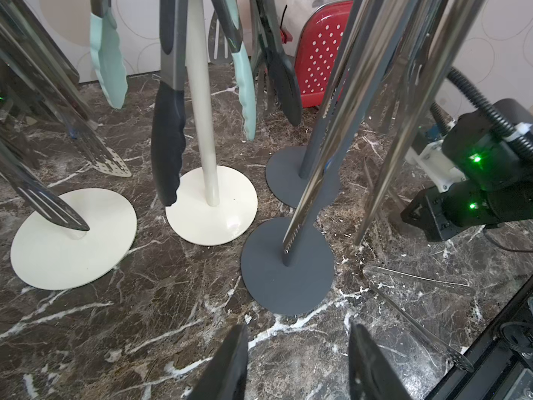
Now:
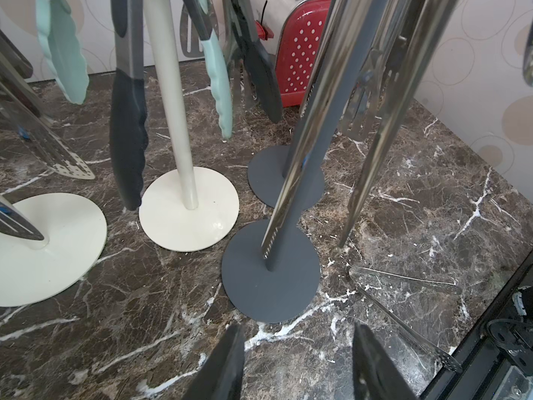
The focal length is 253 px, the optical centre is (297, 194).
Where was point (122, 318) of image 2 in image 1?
[151, 304]
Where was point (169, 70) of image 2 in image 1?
[200, 77]
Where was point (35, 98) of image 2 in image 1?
[83, 104]
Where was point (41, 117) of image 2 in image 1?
[88, 120]
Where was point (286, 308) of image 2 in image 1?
[302, 302]
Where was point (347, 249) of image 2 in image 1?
[361, 248]
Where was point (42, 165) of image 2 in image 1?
[79, 162]
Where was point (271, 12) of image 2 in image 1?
[290, 16]
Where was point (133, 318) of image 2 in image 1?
[160, 305]
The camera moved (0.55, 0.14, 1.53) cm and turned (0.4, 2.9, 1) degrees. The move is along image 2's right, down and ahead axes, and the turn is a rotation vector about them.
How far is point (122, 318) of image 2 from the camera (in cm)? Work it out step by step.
Same point in image 1: (151, 304)
Lens distortion: small, but non-square pixels can throw off triangulation
Estimated depth ≈ 29.2 cm
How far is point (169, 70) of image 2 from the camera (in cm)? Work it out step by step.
Same point in image 1: (200, 77)
Lens distortion: small, but non-square pixels can throw off triangulation
Estimated depth ≈ 21.6 cm
